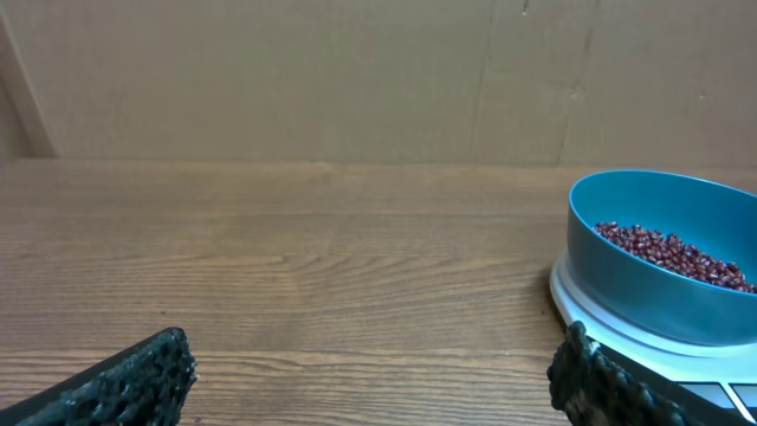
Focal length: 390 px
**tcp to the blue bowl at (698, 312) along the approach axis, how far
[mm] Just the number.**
110

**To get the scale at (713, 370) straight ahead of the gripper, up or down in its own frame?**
down

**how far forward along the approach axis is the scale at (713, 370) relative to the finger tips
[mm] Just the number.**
114

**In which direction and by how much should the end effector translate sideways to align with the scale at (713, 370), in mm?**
right 226

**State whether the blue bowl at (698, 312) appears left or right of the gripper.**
right

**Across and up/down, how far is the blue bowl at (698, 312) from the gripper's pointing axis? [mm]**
right 194 and down 83

